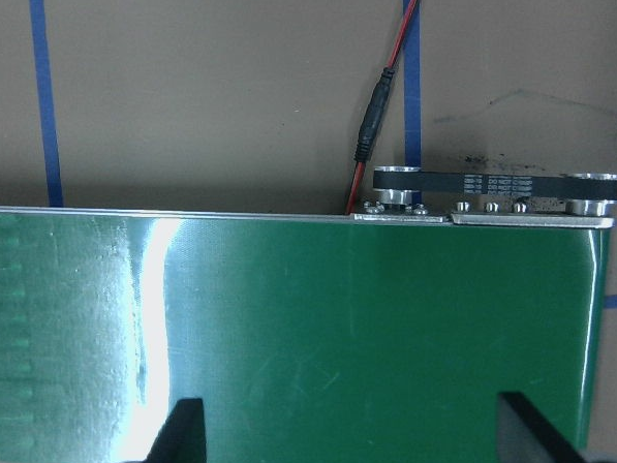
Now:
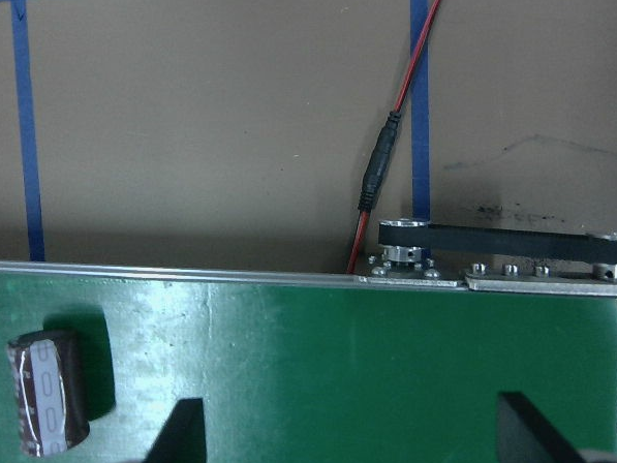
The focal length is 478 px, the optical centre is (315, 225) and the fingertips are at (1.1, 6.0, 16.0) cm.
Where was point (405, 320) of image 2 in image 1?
[396, 253]
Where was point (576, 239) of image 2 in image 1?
[551, 178]
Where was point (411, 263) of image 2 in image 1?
[403, 205]
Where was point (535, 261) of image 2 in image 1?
[514, 200]
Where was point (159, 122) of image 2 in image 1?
[168, 80]
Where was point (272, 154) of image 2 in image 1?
[274, 110]
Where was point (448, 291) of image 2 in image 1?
[434, 225]
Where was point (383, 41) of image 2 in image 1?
[378, 2]
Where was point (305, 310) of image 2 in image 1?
[302, 245]
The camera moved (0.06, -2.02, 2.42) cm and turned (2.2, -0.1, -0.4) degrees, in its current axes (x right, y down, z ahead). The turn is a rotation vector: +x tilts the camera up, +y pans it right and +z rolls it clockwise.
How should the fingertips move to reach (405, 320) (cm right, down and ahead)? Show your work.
In image 1: (396, 253)
Lens distortion: small
Corrected for the turn = (396, 253) rotated by (-2.2, 0.1, 0.4) degrees = (397, 272)
Parallax in y = 272 - 320 = -48 px
Pixels from centre = 272 - 225 = 47 px
Depth = (focal length × move down - pixels from centre × move ahead) / parallax = (478 × (-2.02) - 47 × 2.42) / (-48) = (-965.56 - 113.74) / (-48) = -1079.3 / (-48) = 22.5 cm
Right of the camera = (x - centre x) × depth / focal length = (405 - 315) × 22.5 / 478 = 4.2 cm
Down from the camera = (y - centre y) × depth / focal length = (320 - 225) × 22.5 / 478 = 4.5 cm
Offset = (right, down, depth) - fingertips = (4.2, 4.5, 22.5) - (1.1, 6.0, 16.0) = (3.1, -1.5, 6.5) cm
If I closed now, would that point be between the fingertips? no
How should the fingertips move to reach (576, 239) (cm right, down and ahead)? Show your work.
In image 1: (551, 178)
Lens distortion: small
Corrected for the turn = (551, 178) rotated by (-2.2, 0.1, 0.4) degrees = (552, 198)
Parallax in y = 198 - 239 = -41 px
Pixels from centre = 198 - 225 = -27 px
Depth = (focal length × move down - pixels from centre × move ahead) / parallax = (478 × (-2.02) - (-27) × 2.42) / (-41) = (-965.56 - (-65.34)) / (-41) = -900.22 / (-41) = 22.0 cm
Right of the camera = (x - centre x) × depth / focal length = (576 - 315) × 22.0 / 478 = 12.0 cm
Down from the camera = (y - centre y) × depth / focal length = (239 - 225) × 22.0 / 478 = 0.6 cm
Offset = (right, down, depth) - fingertips = (12.0, 0.6, 22.0) - (1.1, 6.0, 16.0) = (10.9, -5.4, 6.0) cm
If I closed now, would that point be between the fingertips? no
